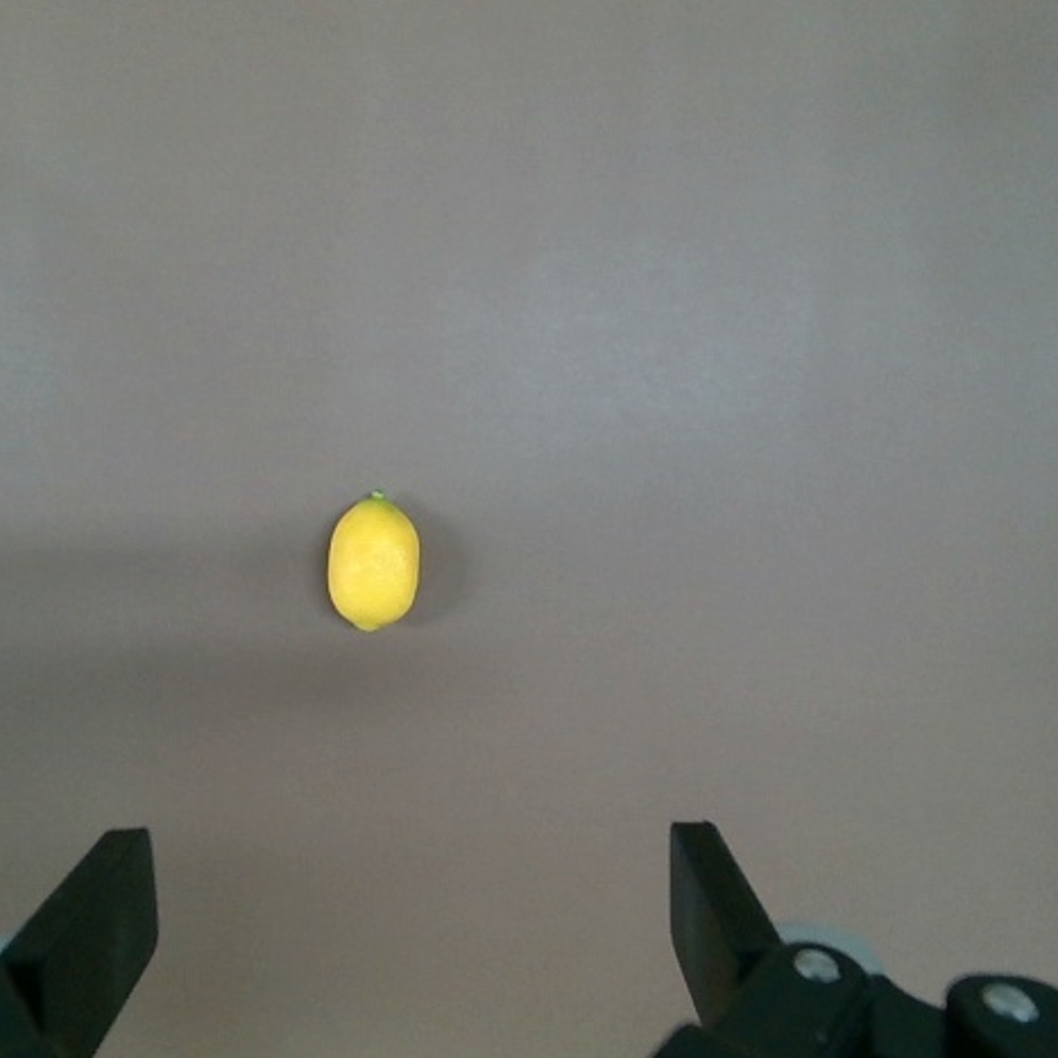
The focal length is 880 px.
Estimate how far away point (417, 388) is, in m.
0.616
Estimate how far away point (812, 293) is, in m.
0.606
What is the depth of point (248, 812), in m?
0.646
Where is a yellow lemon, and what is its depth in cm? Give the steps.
Position in the image: (374, 567)
Endpoints: (373, 492), (373, 630)
Size in the image = 630 - 492 = 138 px
Real size: about 9.4 cm
Distance = focal length * real size / size in the image = 880 * 9.4 / 138 = 59.9 cm
